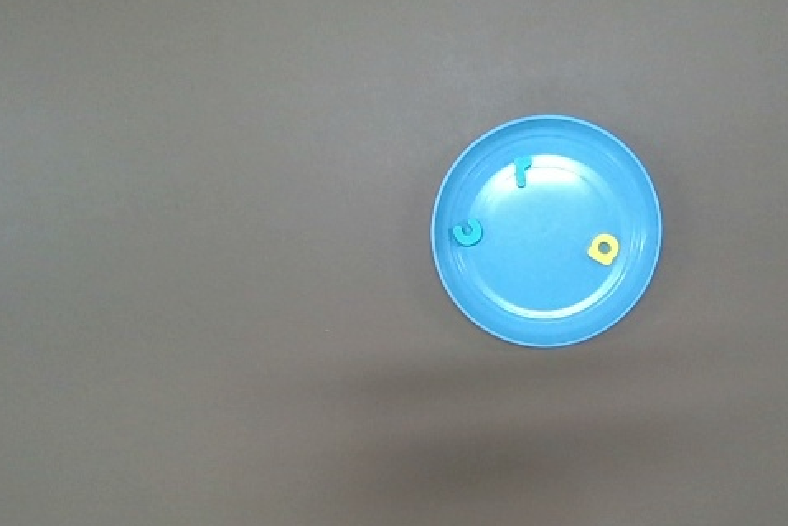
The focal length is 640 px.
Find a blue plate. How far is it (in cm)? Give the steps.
Pixel: (544, 230)
Opposite edges: (546, 116), (546, 347)
Size in pixels = 347 - 116 = 231 px
Physical size ~ 19.7 cm
Depth = focal length * physical size / size in pixels = 640 * 19.7 / 231 = 54.6 cm
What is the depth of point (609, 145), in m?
0.539
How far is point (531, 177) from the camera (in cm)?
55.8
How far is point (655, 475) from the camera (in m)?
0.611
